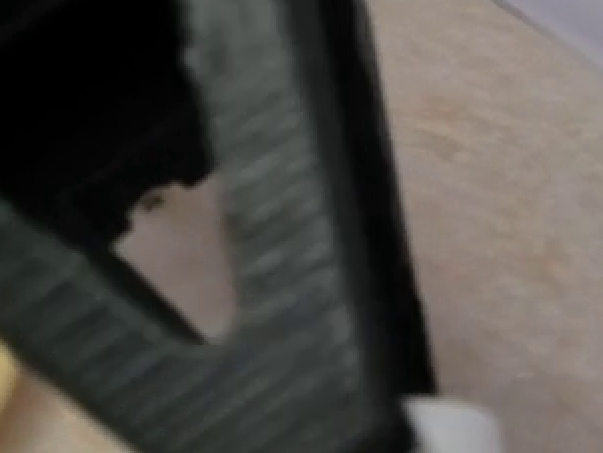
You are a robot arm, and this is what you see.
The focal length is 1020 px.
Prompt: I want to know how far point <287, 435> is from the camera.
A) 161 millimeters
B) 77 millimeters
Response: B)

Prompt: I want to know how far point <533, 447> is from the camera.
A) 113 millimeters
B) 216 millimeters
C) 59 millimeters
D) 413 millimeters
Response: D)

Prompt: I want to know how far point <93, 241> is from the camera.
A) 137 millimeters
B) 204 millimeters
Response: A)

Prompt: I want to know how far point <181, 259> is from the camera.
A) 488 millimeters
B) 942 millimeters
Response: A)

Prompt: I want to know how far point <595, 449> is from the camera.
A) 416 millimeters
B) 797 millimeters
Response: A)

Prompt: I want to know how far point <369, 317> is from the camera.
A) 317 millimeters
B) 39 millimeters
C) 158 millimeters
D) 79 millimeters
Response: D)

